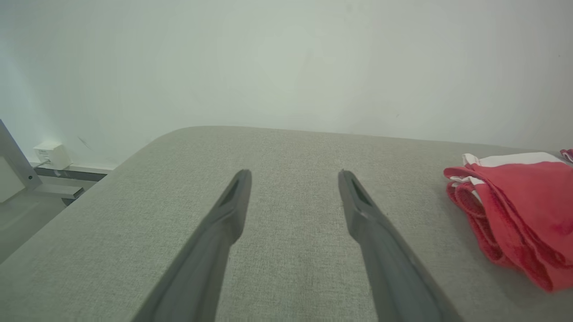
In this photo, of pixel (x=53, y=24) and pixel (x=475, y=213), the more distant one is pixel (x=53, y=24).
In the real scene, pixel (x=53, y=24) and pixel (x=255, y=198) are separated by 82.3 centimeters, point to point.
Pixel (x=370, y=243) has a depth from the camera of 7.8 centimeters.
Relative to the camera, pixel (x=467, y=164) sits at a depth of 26.8 centimeters.
Of the pair pixel (x=386, y=210) and pixel (x=393, y=99), the one farther out is pixel (x=393, y=99).
Seen from the camera, pixel (x=255, y=198) lies at a depth of 27.8 centimeters.
